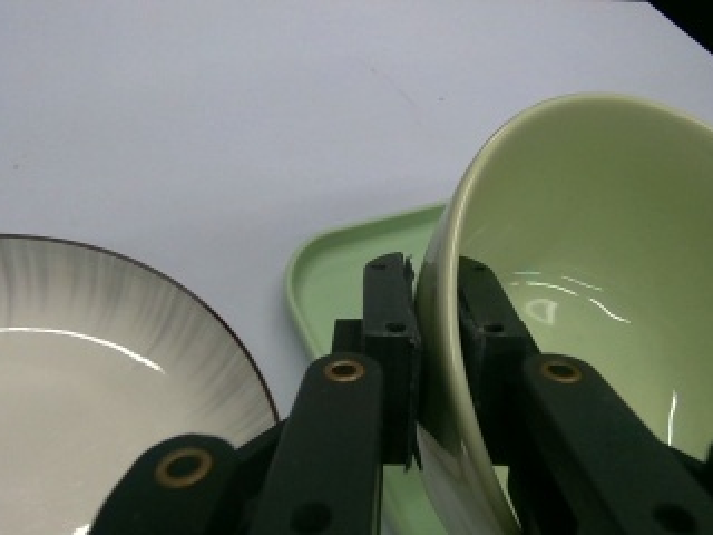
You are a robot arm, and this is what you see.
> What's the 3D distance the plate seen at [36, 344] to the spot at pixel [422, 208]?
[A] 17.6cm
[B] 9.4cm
A
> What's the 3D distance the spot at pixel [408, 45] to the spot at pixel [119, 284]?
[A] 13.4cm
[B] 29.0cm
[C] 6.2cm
B
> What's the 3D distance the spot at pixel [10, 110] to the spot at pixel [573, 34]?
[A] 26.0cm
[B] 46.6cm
B
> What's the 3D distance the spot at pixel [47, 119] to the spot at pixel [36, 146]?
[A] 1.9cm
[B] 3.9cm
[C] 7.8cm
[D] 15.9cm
A
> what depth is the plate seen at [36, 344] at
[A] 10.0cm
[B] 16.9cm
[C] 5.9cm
B
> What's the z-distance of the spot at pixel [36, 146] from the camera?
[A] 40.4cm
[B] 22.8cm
B
